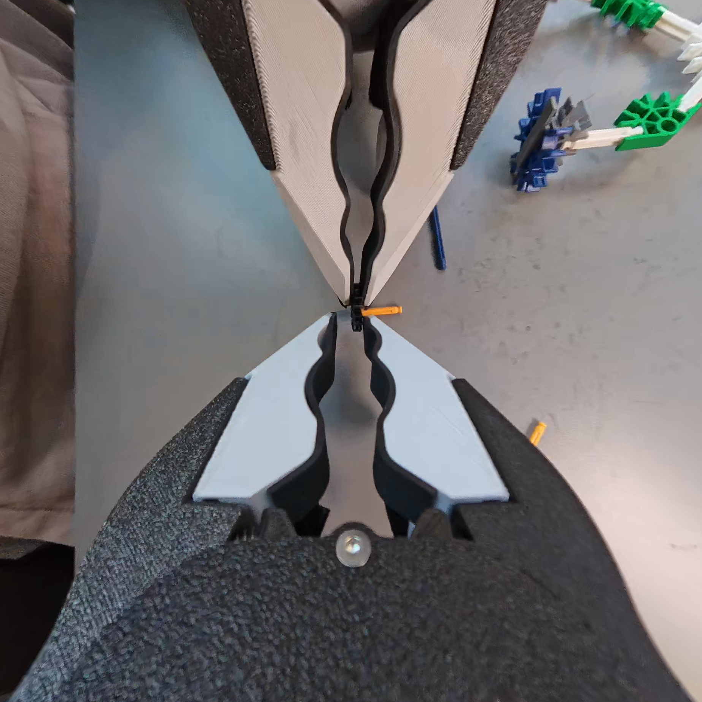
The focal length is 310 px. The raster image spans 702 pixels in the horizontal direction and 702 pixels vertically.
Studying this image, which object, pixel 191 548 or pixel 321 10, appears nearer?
pixel 191 548

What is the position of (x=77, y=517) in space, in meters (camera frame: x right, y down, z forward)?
(-0.152, 0.092, 0.171)

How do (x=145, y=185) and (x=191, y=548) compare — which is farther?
(x=145, y=185)

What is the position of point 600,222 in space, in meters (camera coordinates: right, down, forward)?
(0.125, -0.065, 0.153)

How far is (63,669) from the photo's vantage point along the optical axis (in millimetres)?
43

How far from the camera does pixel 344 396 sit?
16.2 cm

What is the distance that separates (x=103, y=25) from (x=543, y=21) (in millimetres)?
240

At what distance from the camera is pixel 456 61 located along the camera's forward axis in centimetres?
8.5

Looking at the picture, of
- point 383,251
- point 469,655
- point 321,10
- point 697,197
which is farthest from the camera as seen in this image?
point 697,197

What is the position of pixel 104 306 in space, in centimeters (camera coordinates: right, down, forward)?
(-13.8, -2.5, 17.3)

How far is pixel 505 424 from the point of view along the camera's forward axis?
0.264ft

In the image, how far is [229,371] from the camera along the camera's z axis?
0.17 meters

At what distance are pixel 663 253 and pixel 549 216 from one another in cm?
5.7

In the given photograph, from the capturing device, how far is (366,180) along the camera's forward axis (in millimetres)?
163

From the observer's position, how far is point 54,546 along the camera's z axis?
25.4 centimetres

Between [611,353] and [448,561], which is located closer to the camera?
[448,561]

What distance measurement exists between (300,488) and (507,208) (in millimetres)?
164

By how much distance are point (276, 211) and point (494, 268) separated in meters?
0.12

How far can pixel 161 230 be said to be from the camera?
0.17 meters

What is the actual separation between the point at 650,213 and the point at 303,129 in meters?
0.17

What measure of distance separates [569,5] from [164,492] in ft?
0.89

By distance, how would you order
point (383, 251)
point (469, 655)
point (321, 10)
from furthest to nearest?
point (383, 251)
point (321, 10)
point (469, 655)

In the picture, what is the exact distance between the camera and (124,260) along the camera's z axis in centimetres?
17.2
